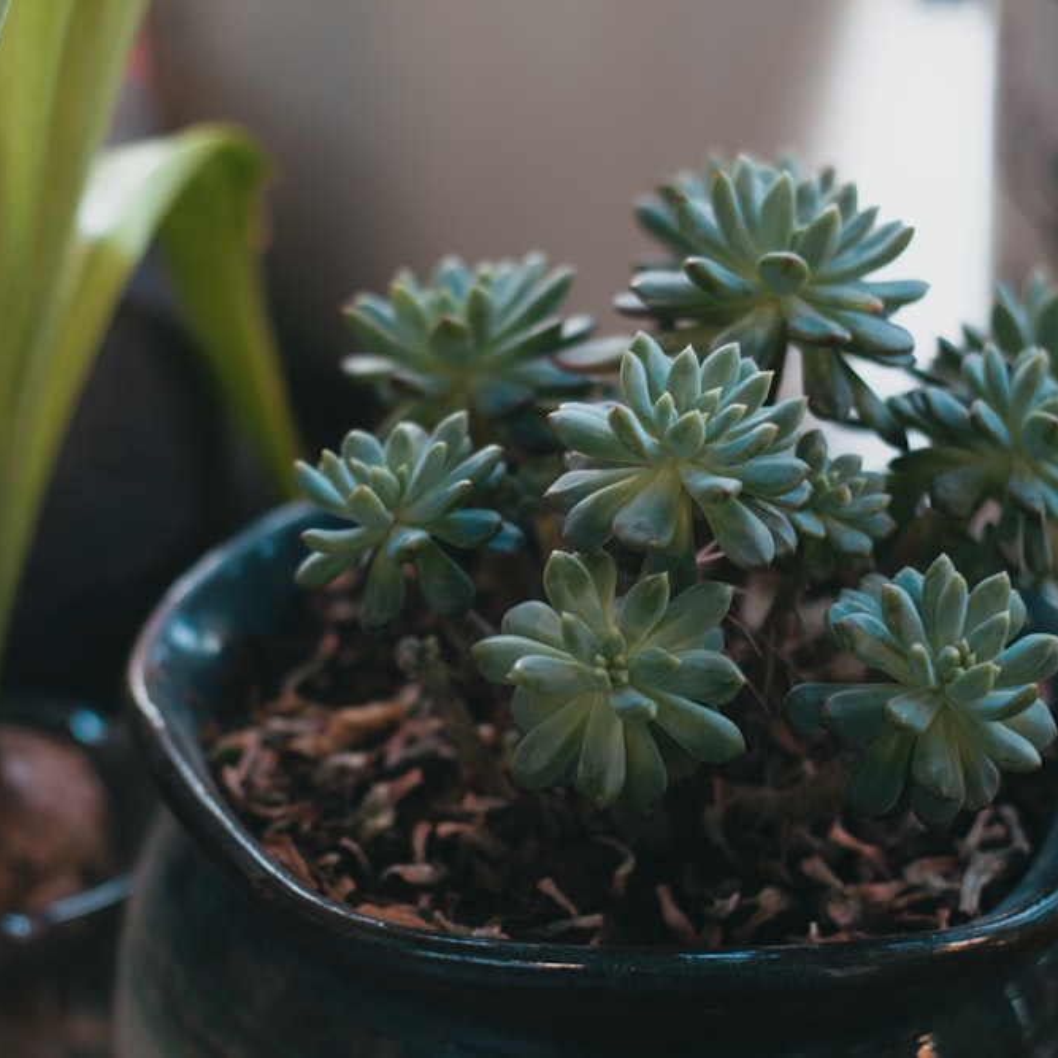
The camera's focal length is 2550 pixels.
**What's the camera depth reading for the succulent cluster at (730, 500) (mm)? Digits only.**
369

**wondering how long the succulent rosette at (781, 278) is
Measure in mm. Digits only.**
48

